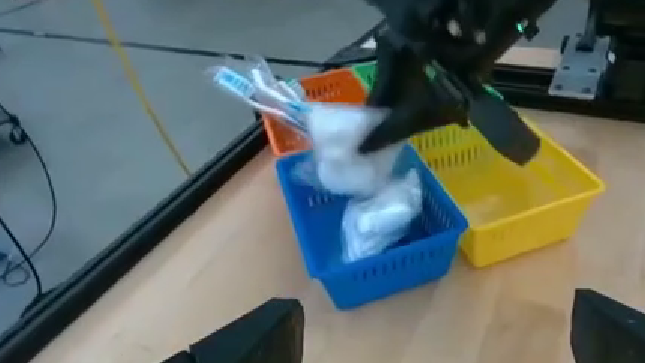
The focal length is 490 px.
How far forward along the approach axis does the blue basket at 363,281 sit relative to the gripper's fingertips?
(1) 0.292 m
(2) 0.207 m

(2)

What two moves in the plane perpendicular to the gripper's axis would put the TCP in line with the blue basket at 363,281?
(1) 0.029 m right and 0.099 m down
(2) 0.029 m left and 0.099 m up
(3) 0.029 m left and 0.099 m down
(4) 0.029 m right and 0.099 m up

(3)

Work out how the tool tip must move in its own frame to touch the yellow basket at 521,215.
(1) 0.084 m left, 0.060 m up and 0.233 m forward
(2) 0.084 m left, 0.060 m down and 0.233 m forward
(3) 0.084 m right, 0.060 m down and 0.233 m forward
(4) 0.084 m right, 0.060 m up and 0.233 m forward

(3)

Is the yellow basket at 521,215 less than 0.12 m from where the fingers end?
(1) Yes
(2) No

(2)

